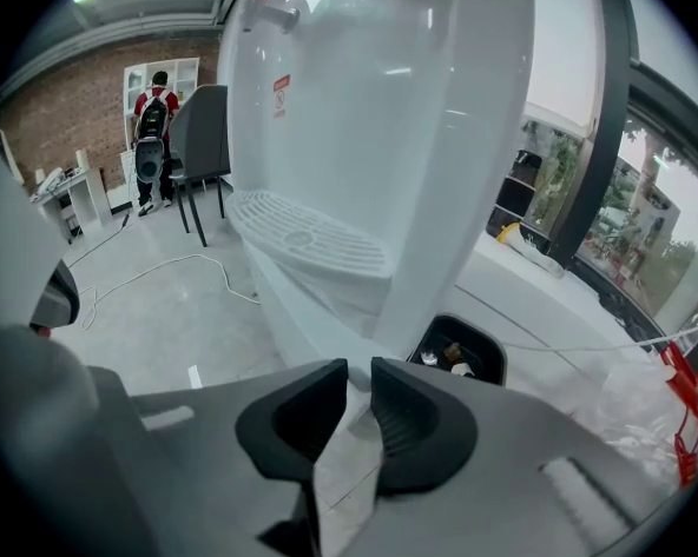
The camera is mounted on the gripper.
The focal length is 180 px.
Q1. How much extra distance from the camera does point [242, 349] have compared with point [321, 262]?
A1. By about 40.5 cm.

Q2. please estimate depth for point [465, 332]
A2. Approximately 37.7 cm.

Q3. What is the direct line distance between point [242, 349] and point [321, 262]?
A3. Somewhere around 57.1 cm.

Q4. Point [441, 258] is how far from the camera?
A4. Approximately 6.8 cm.

